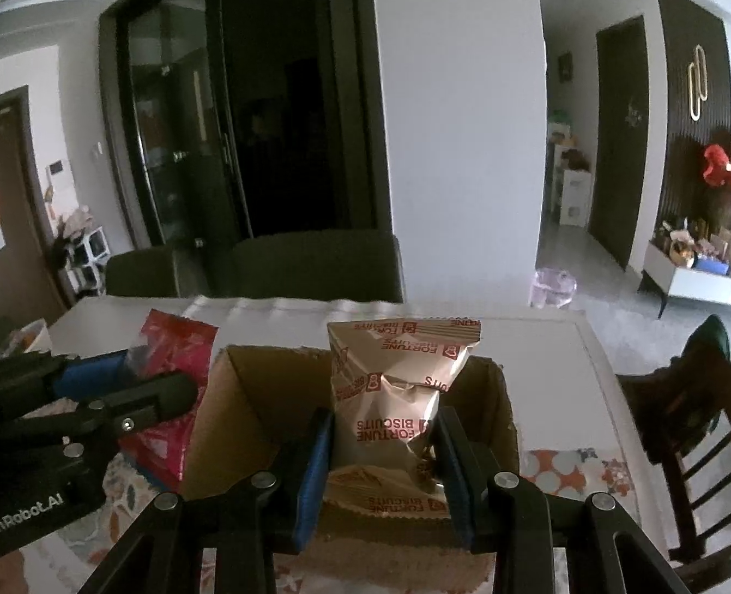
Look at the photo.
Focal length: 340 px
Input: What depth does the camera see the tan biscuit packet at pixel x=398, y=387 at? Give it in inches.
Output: 4.3 in.
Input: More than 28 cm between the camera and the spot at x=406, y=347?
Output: no
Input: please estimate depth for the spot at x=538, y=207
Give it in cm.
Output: It's roughly 115.6 cm from the lens.
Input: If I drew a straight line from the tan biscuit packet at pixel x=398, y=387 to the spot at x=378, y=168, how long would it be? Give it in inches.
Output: Estimated: 48.2 in.
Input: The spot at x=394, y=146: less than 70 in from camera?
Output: yes
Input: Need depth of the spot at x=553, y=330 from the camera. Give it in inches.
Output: Close to 18.9 in.
